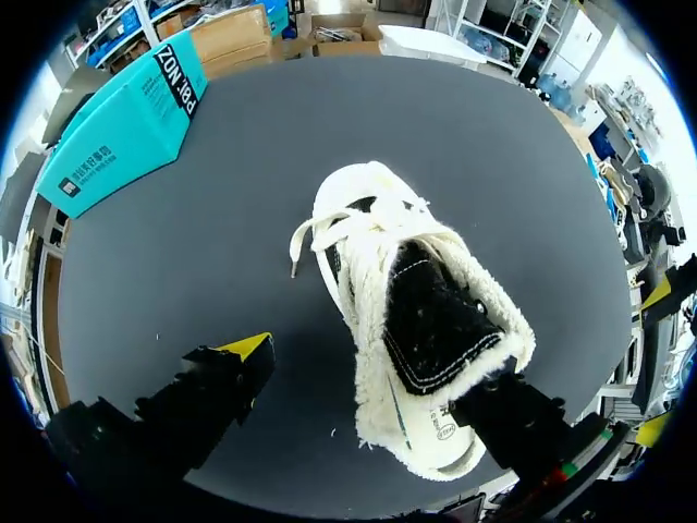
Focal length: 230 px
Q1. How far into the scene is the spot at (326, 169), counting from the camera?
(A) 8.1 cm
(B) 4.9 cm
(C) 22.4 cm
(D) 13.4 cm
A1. C

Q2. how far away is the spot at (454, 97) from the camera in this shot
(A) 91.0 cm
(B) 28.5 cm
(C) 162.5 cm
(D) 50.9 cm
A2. B

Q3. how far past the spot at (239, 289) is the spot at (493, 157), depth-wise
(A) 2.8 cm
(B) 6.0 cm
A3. B

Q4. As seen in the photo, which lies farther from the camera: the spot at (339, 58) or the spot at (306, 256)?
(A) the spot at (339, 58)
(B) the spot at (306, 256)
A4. A

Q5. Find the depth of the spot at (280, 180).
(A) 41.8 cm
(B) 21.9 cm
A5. B

